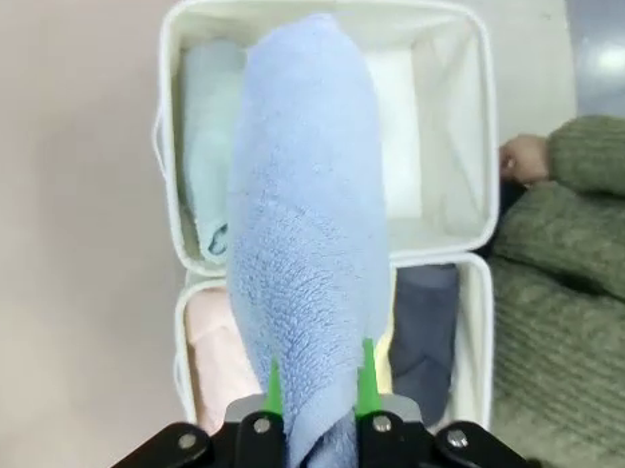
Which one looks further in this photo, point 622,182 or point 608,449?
point 622,182

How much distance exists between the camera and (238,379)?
41.9cm

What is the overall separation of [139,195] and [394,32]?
305 mm

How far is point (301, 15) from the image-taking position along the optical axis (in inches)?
15.77

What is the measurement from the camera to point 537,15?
1.50 m

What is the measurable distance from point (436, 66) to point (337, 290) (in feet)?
1.30

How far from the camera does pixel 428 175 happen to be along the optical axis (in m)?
0.52

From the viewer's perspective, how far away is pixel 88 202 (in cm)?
47.1

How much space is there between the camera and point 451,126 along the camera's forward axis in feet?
1.52

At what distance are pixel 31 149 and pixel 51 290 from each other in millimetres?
154

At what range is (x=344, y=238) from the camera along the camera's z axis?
0.499ft

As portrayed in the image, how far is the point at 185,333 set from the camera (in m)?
0.38

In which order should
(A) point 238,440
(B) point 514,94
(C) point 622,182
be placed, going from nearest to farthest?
(A) point 238,440 < (C) point 622,182 < (B) point 514,94

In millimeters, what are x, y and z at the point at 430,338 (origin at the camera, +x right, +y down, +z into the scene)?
(120, 107, 478)

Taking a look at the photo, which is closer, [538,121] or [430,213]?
[430,213]

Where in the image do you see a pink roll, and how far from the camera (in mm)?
[214, 348], 408 mm

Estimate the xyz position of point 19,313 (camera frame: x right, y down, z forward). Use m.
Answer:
(-0.325, 0.088, 0.467)

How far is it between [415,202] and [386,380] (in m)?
0.20
